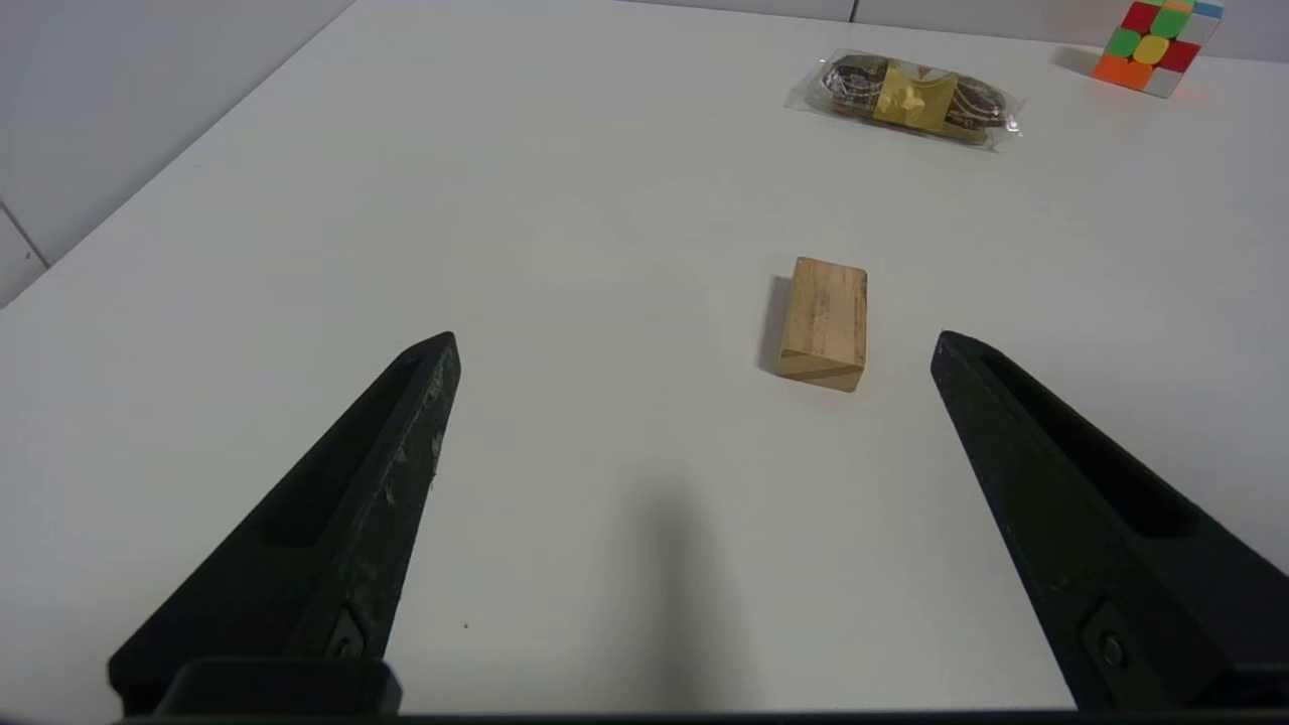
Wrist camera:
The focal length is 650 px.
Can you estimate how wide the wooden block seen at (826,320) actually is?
1.4 inches
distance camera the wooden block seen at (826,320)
11.4 inches
